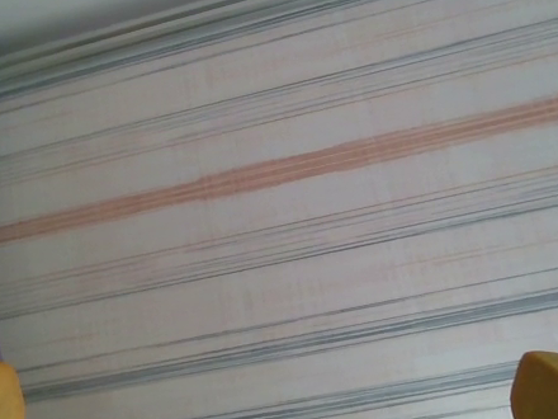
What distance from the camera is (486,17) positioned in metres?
0.670

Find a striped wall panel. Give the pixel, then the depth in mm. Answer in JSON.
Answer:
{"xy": [301, 215], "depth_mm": 648}

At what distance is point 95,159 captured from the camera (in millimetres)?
705

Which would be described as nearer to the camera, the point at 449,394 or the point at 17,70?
the point at 449,394

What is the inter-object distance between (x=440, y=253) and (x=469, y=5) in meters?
0.343

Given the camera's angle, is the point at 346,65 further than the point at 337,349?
Yes

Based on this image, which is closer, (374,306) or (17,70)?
(374,306)

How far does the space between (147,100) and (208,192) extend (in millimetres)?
171

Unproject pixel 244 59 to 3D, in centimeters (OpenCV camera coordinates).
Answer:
(-5.1, -21.6, 70.6)

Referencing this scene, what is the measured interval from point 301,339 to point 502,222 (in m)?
0.284

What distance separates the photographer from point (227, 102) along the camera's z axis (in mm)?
696

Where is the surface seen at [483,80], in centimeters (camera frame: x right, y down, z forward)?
(26.8, -16.9, 65.3)

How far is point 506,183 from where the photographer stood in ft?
2.036

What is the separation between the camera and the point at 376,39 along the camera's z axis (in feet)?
2.247

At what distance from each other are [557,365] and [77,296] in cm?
66.8

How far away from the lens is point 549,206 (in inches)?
23.93

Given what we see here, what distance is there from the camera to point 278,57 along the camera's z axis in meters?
0.699

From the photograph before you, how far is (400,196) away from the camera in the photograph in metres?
0.636
